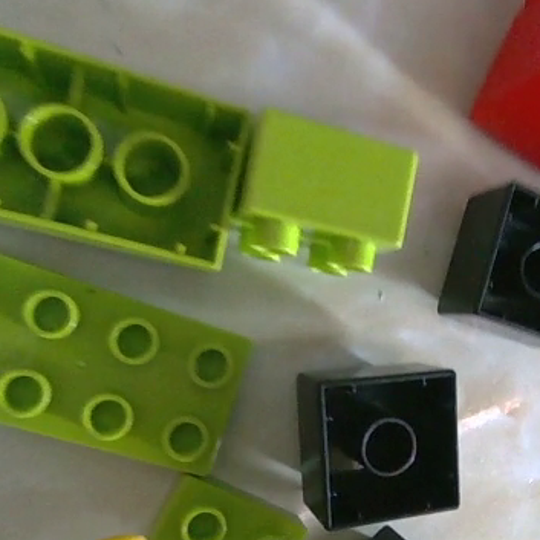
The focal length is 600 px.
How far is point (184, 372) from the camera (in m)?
0.126
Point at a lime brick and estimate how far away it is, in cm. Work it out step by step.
Position in the image: (8, 341)
Edges: (45, 433), (93, 288)
Span in pixels = √((93 - 45)² + (433 - 288)²) = 153 px
Actual span ≈ 3.0 cm
Depth = focal length × actual span / span in pixels = 600 × 3.0 / 153 = 11.8 cm
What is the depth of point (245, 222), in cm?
11.4
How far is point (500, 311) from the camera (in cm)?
13.8
